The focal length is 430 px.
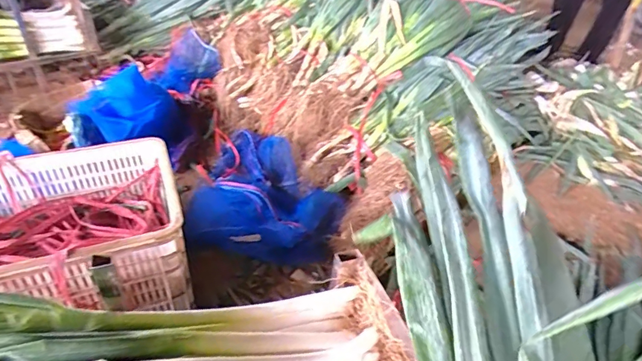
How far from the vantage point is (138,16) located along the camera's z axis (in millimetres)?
1562

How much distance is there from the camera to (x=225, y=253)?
3.577 ft

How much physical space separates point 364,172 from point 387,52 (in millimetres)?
385

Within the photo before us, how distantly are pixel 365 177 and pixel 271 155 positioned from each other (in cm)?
30.4

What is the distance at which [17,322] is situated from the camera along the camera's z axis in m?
0.509

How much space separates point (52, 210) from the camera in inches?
35.23

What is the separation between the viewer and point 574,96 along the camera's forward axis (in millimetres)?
1547

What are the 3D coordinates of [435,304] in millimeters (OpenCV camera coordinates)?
(114, 123, 427)

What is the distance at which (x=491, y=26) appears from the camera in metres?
1.451

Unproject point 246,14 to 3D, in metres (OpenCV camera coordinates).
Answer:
(-0.283, -0.632, 1.632)

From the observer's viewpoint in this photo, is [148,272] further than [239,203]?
No

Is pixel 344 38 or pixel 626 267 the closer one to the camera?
pixel 626 267

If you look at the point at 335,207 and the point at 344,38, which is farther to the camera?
the point at 344,38

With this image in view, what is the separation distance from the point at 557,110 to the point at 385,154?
0.766 metres

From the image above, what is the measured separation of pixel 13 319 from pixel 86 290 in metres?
0.267

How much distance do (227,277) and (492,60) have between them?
3.313ft

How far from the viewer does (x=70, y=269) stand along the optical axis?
2.346ft

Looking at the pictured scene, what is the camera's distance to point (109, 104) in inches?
48.19

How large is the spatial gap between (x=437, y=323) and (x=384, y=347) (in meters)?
0.228

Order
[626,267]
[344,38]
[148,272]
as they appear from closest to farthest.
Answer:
[148,272] < [626,267] < [344,38]

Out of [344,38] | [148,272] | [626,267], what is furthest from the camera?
[344,38]

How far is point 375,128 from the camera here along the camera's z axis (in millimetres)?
1270

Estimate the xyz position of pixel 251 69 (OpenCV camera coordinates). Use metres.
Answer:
(-0.234, -0.374, 1.443)
